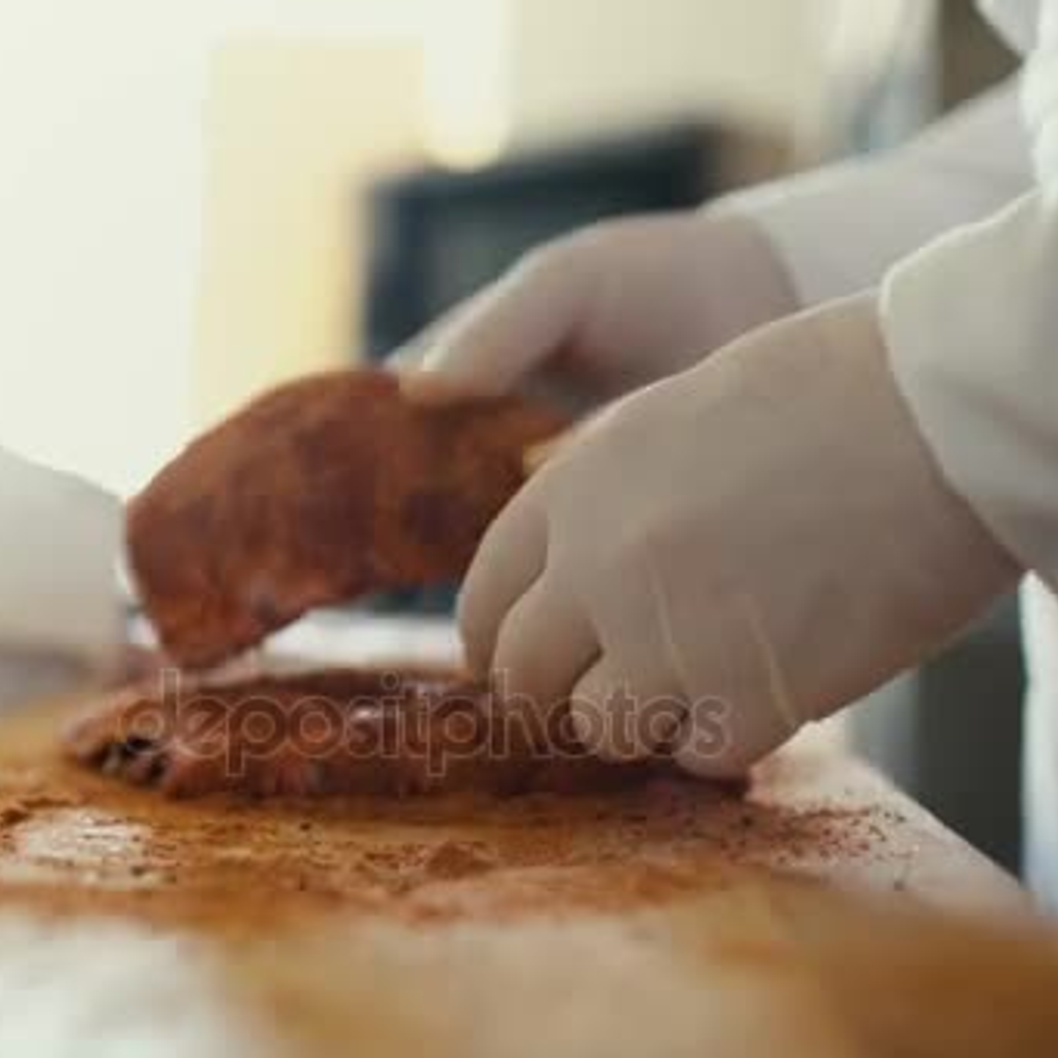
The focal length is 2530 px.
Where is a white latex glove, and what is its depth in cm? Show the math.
Location: (731, 552)
Endpoints: (471, 663), (929, 459)
Span in pixels = sqrt((929 - 471)**2 + (663 - 459)**2) = 501 px
True span ~ 13.3 cm
Distance from the camera = focal length * true span / span in pixels = 2530 * 13.3 / 501 = 67.2 cm
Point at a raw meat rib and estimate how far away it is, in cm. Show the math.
Location: (332, 737)
Endpoints: (72, 725), (666, 768)
Span in pixels = sqrt((666 - 72)**2 + (768 - 725)**2) = 596 px
True span ~ 17.9 cm
Distance from the camera = focal length * true span / span in pixels = 2530 * 17.9 / 596 = 76.0 cm
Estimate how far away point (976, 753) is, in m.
1.083
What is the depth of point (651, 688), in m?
0.698
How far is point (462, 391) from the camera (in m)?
0.847
